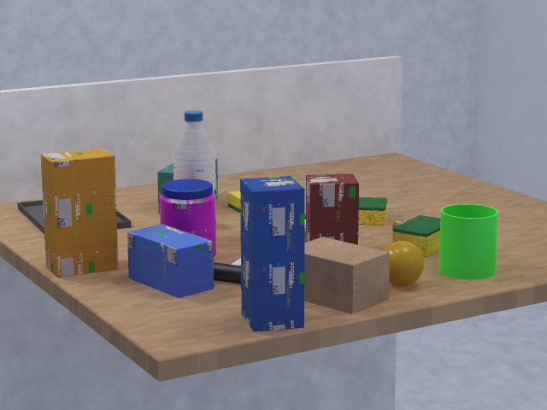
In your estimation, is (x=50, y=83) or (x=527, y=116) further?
(x=527, y=116)

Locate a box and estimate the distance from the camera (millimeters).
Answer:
(273, 253), 1755 millimeters

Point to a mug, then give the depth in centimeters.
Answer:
[468, 241], 198.2 centimeters

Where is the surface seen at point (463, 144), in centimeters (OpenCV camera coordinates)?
(91.6, -29.0, 638.4)

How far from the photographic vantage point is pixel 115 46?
5.54 m

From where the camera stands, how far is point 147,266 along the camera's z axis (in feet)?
6.43

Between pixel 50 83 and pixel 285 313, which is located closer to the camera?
pixel 285 313

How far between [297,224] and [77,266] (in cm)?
42.9

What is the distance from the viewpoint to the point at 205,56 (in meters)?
5.72

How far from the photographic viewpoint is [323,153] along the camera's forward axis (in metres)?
2.77

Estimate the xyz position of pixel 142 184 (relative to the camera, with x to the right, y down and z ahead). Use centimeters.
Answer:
(-25.6, -3.9, 258.3)

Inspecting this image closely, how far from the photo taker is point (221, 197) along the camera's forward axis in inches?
97.85

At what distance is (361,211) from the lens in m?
2.29

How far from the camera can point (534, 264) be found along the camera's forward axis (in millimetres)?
2072

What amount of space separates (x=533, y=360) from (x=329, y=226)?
2299 mm

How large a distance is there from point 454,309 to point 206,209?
42.1cm

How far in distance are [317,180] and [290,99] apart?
2.093 feet

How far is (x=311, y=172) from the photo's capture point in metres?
2.69

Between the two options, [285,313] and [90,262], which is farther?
[90,262]
